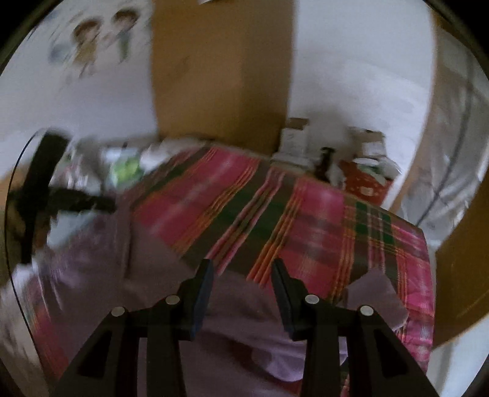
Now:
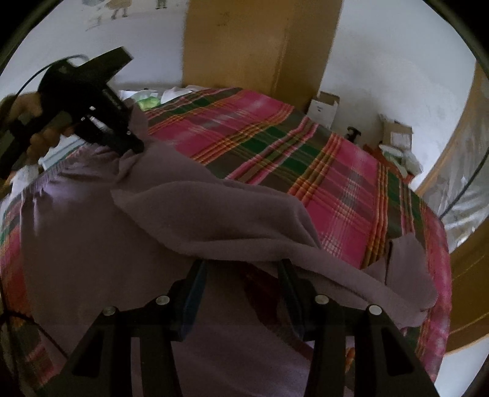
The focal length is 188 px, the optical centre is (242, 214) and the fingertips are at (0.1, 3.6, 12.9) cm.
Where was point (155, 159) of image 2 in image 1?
[145, 257]
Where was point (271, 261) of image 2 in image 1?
[244, 336]
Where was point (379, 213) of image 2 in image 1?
[343, 255]
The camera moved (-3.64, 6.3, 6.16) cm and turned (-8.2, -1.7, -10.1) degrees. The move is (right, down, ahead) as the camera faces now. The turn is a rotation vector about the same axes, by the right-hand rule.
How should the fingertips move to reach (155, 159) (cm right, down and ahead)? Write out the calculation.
Match in image 1: (145, 257)
Lens distortion: too large to triangulate
Estimated depth: about 19.9 cm
Right of the camera: about -10.4 cm
Down from the camera: about -6.5 cm
From the fingertips = (right, down, depth) - fingertips = (-10.4, -6.5, 19.9) - (0.1, 3.6, 12.9) = (-10.5, -10.1, 7.0) cm
If I closed now, would that point be between the fingertips? no
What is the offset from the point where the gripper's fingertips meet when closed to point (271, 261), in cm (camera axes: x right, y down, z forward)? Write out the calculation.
Match in image 1: (244, 336)
Lens distortion: too large to triangulate
Estimated depth: about 12.8 cm
Right of the camera = (x - centre x) * depth / focal length = (271 - 242) * 12.8 / 188 = 2.0 cm
Down from the camera = (y - centre y) * depth / focal length = (261 - 214) * 12.8 / 188 = 3.2 cm
From the fingertips = (right, down, depth) - fingertips = (2.0, 3.2, 12.8) - (0.1, 3.6, 12.9) = (1.9, -0.4, -0.1) cm
If I closed now, would that point be between the fingertips? yes
